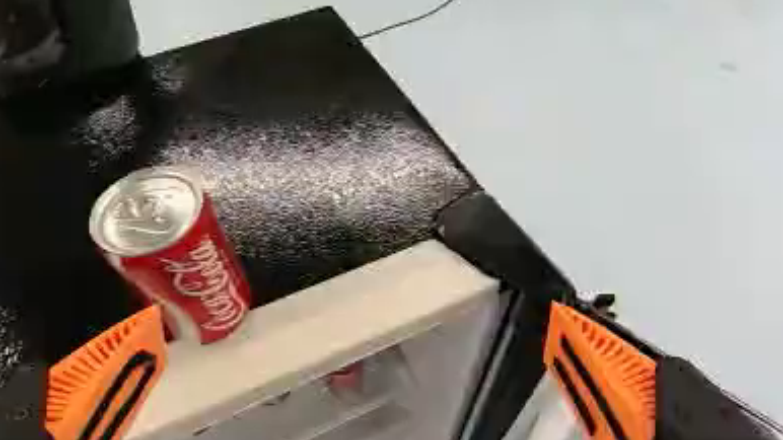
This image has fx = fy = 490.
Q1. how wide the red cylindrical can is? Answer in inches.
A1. ~2.0 in.

